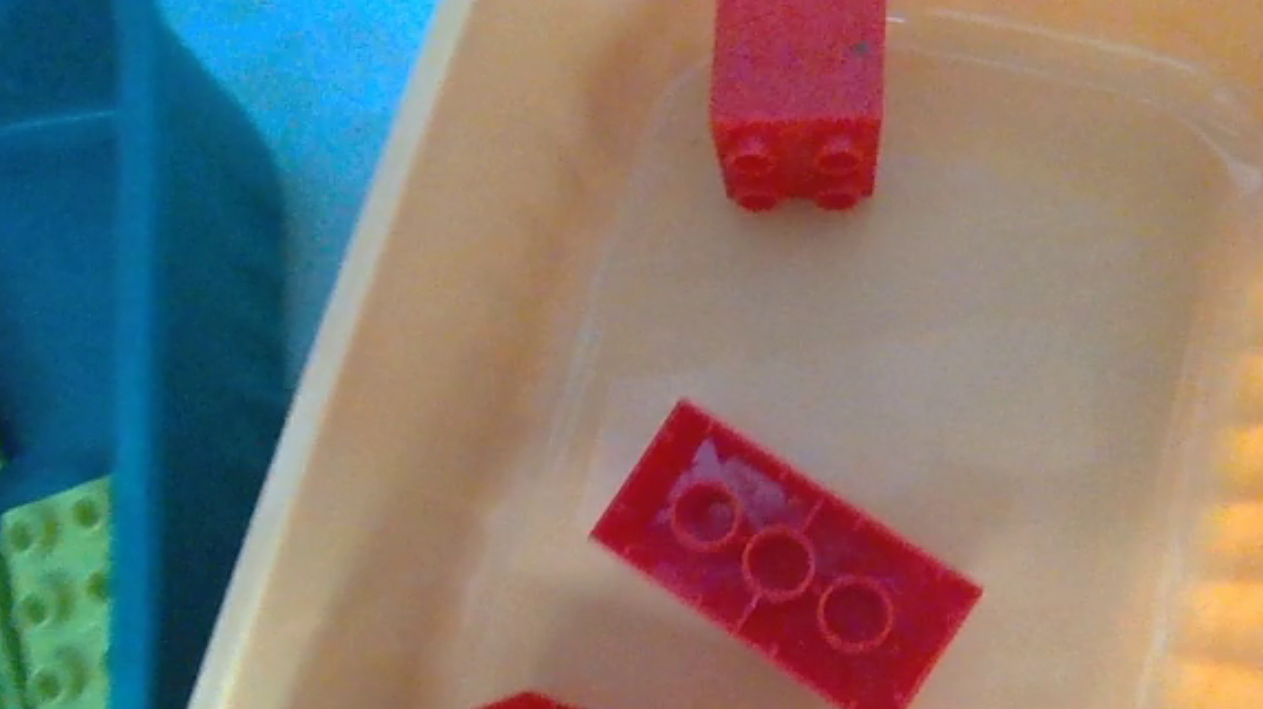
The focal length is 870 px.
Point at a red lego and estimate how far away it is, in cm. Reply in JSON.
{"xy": [712, 517], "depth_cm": 16.0}
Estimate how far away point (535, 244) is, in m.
0.176
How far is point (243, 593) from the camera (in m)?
0.128
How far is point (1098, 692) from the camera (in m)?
0.165
